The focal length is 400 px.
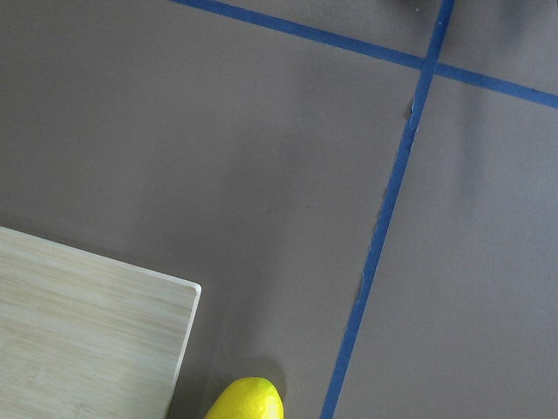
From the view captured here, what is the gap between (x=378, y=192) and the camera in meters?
0.33

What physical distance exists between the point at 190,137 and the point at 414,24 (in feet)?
0.68

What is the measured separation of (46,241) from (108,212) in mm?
54

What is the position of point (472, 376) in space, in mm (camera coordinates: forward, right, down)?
(330, 158, 138)

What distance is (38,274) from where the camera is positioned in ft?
1.07

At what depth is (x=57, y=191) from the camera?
340 millimetres

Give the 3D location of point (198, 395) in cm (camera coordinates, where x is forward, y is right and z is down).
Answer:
(33.6, -6.8, 15.6)

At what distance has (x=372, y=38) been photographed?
33.4 centimetres

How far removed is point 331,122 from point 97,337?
0.849 ft

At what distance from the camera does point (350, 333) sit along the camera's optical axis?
33.3cm

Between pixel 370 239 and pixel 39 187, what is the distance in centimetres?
28.1

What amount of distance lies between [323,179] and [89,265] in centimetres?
20.3

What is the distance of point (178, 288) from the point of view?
32.6 centimetres

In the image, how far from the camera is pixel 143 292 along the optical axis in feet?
1.07

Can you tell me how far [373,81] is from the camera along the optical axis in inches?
13.13

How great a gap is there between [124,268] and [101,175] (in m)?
0.08

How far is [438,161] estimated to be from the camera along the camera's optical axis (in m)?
0.33

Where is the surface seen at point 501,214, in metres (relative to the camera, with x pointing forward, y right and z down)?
(0.330, 0.182, 0.005)
